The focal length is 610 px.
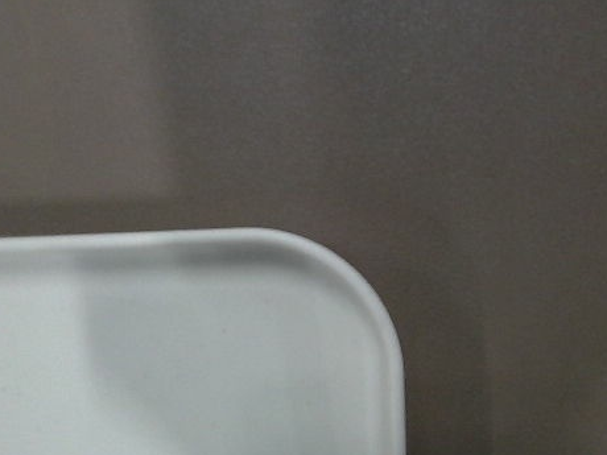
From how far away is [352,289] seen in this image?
0.145m

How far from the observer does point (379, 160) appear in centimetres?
14.5

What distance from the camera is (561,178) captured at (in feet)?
0.456

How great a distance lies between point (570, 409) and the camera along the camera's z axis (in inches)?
5.69

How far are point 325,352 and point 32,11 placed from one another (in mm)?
111

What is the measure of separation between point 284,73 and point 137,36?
0.037 m

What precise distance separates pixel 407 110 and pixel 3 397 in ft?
0.409

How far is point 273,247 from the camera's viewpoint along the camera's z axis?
14.6cm

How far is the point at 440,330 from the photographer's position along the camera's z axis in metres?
0.148

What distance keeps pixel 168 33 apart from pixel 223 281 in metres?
0.061

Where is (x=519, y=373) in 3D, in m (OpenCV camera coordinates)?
(0.053, 0.036, 0.146)

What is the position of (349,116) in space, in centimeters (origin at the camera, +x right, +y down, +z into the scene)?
(1.1, -2.6, 14.5)

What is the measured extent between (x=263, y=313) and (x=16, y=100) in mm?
83

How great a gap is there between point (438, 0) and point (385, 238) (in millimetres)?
56

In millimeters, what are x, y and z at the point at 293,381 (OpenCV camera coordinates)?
(-2, 38, 150)

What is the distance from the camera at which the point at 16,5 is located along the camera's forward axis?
156mm

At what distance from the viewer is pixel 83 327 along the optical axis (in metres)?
0.154

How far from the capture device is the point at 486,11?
0.138 m
